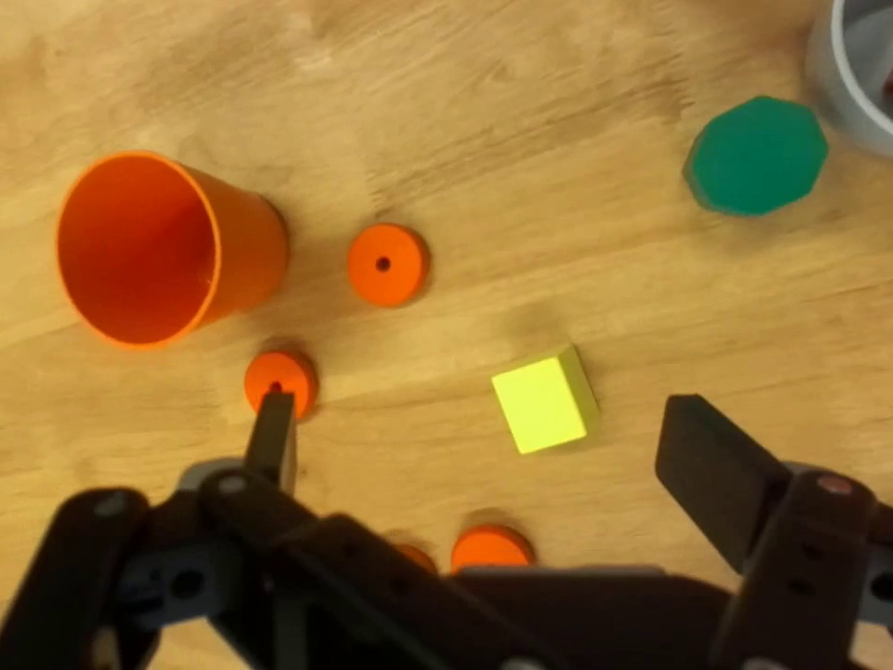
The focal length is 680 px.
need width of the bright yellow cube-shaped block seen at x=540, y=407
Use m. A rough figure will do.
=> ~0.04 m.
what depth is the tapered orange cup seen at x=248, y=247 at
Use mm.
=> ~278 mm.
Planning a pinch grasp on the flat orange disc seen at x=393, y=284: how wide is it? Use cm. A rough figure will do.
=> ~4 cm.
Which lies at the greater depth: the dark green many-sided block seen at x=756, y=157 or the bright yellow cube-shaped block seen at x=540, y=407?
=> The bright yellow cube-shaped block.
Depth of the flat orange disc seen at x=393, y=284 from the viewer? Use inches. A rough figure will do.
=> ~12 in.
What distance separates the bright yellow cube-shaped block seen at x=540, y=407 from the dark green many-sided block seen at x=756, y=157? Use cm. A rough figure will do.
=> ~11 cm.
